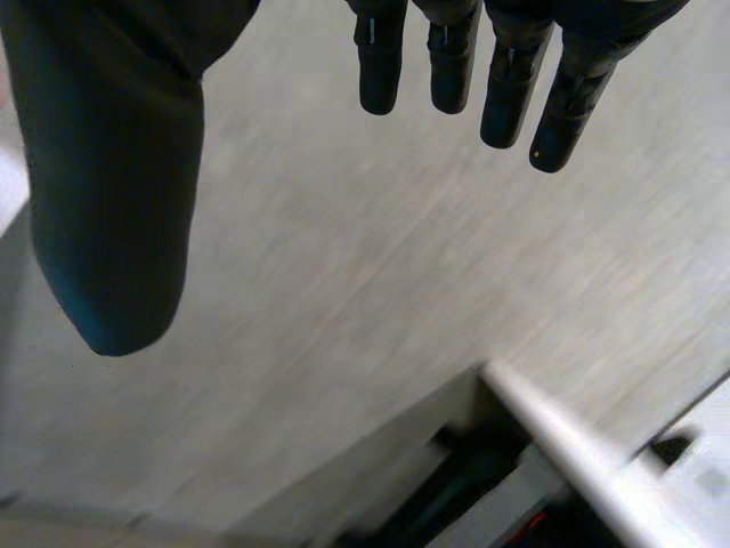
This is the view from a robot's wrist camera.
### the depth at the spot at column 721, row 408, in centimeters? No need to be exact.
roughly 150 centimeters

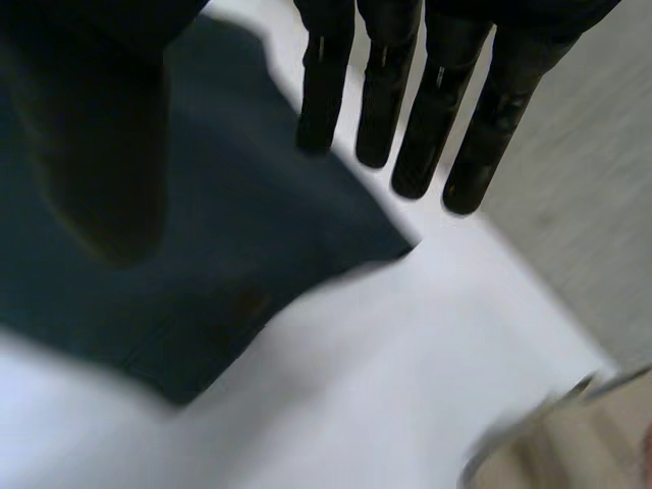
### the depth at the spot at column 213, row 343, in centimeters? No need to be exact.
roughly 26 centimeters

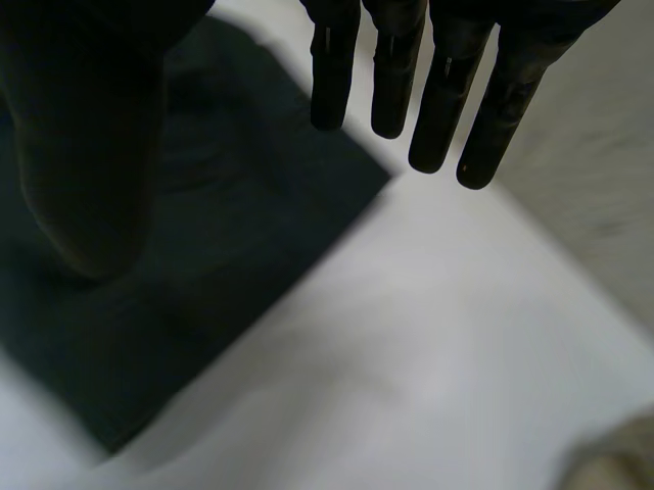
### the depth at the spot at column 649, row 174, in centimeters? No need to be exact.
roughly 55 centimeters

